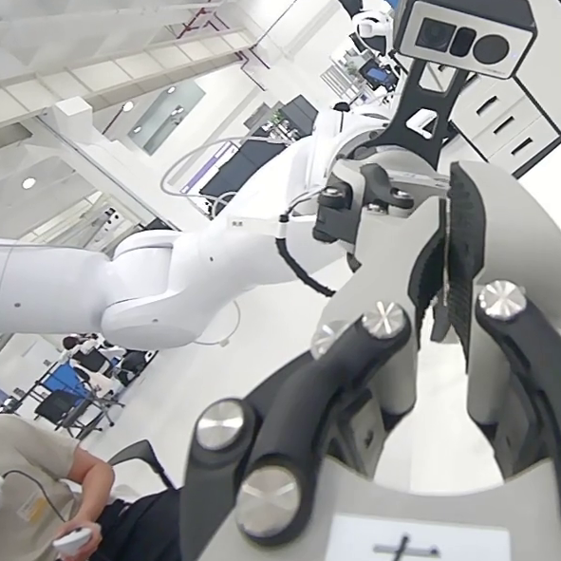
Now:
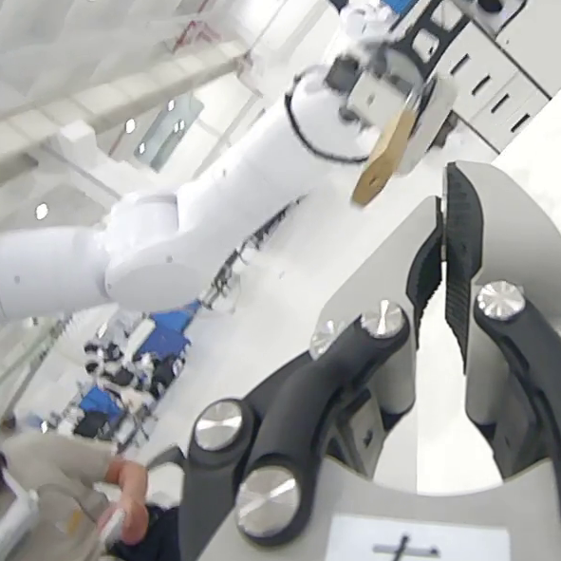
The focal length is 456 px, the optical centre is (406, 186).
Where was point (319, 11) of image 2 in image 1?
[330, 12]
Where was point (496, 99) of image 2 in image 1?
[501, 120]
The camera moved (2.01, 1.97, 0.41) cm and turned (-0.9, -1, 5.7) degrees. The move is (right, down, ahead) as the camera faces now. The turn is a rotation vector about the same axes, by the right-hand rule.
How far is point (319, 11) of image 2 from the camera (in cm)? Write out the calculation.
Same point in image 1: (330, 12)
Lens distortion: small
With the camera's turn undone = (330, 12) rotated by (0.9, 1, -5.7) degrees = (320, 12)
Disparity in x = 320 − 319 = 1 px, too small to triangulate
Estimated depth ≈ 565.3 cm
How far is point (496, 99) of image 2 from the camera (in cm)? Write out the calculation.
Same point in image 1: (501, 120)
Lens distortion: small
With the camera's turn undone = (501, 120) rotated by (0.9, 1, -5.7) degrees = (502, 103)
Disparity in x = 502 − 496 = 6 px, too small to triangulate
Estimated depth ≈ 214.2 cm
